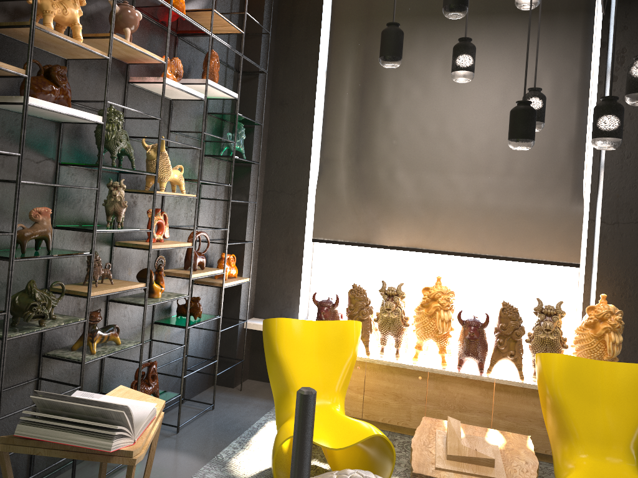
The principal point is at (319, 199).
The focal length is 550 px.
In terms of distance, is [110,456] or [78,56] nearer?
[110,456]

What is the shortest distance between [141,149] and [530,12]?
2.43 metres

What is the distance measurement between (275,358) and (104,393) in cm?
105

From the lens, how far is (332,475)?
100 inches

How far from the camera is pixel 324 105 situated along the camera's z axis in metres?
4.93

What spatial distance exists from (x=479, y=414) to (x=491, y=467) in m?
1.00

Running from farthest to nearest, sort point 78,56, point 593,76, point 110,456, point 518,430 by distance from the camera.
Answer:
point 593,76 > point 518,430 > point 78,56 > point 110,456

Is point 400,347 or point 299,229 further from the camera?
point 299,229

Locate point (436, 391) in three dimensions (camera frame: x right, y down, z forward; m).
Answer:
(0.84, 1.37, 3.93)

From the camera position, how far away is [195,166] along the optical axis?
4243mm

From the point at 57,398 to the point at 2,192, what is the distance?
1.01 meters

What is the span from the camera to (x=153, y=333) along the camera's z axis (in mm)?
3836

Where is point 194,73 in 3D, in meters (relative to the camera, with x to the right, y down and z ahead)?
(-0.93, -0.95, 4.13)

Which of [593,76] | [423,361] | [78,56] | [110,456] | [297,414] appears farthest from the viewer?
[593,76]

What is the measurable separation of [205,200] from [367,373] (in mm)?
1835

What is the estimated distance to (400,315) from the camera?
4.02 metres

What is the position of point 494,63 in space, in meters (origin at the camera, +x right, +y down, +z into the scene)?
(1.43, -1.11, 4.50)

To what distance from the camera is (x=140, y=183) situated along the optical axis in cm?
359

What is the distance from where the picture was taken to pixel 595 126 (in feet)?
8.00

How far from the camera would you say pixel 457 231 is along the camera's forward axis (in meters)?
4.52

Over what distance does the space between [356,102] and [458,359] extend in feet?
7.55

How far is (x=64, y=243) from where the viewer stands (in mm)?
2987

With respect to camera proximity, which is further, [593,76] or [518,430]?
[593,76]
